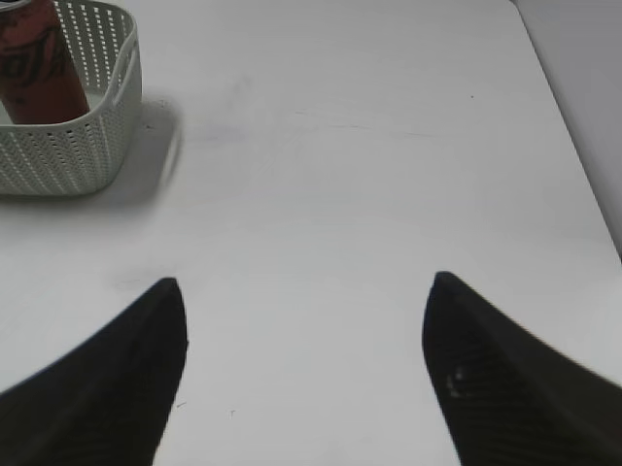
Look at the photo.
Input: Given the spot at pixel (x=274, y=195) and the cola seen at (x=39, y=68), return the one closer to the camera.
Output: the cola seen at (x=39, y=68)
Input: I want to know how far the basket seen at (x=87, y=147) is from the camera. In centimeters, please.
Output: approx. 33 cm
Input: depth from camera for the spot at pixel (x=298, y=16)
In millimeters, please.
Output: approx. 577 mm
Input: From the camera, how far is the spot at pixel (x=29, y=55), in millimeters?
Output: approx. 310 mm
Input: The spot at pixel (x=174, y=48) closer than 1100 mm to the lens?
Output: yes
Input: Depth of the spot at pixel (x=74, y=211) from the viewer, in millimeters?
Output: approx. 377 mm
